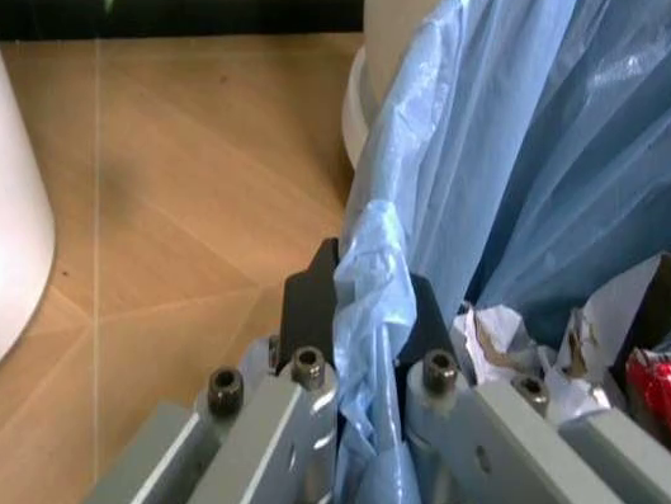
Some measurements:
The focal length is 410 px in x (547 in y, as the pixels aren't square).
Prompt: How far is point x=122, y=89 from where the picture was taken?
A) 304.8 centimetres
B) 660.7 centimetres
C) 140.6 centimetres
D) 64.9 centimetres
Response: D) 64.9 centimetres

Prompt: checking depth order, point x=18, y=321 or point x=305, y=140 nearer the camera?
A) point x=18, y=321
B) point x=305, y=140
Response: A) point x=18, y=321

Prompt: Measure how far point x=173, y=349 and point x=305, y=140 are from each other.
A) 34.1 centimetres
B) 106.4 centimetres
C) 19.3 centimetres
D) 60.2 centimetres
Response: A) 34.1 centimetres

Prompt: Calculate the distance from point x=22, y=417 to point x=168, y=306.
A) 24.9 centimetres
B) 16.2 centimetres
C) 38.2 centimetres
D) 10.6 centimetres
Response: B) 16.2 centimetres

Prompt: Which is at less depth: point x=168, y=306 or point x=22, y=417?
A) point x=22, y=417
B) point x=168, y=306
Response: A) point x=22, y=417

Prompt: What's the as-the-crow-flies distance from point x=152, y=345 to point x=122, y=89?
A) 22.8 centimetres
B) 36.4 centimetres
C) 58.3 centimetres
Response: B) 36.4 centimetres

